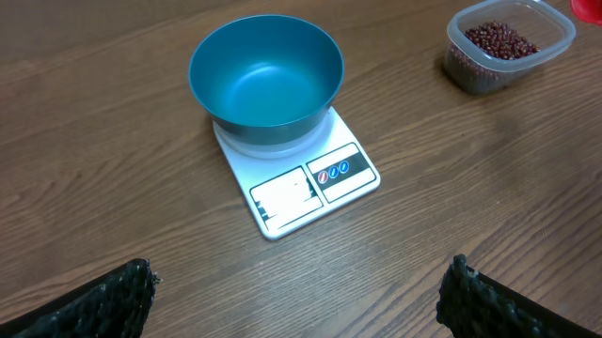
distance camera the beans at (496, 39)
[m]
Approximately 0.435 meters.

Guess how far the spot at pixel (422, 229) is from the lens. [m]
Approximately 0.348 meters.

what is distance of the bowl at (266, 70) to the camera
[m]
Approximately 0.402 meters.

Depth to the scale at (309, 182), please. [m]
Approximately 0.354 meters.

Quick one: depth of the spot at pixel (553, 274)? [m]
Approximately 0.324 meters.

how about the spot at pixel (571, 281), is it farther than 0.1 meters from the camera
Yes.

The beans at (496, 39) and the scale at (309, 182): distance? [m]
Approximately 0.346 meters.

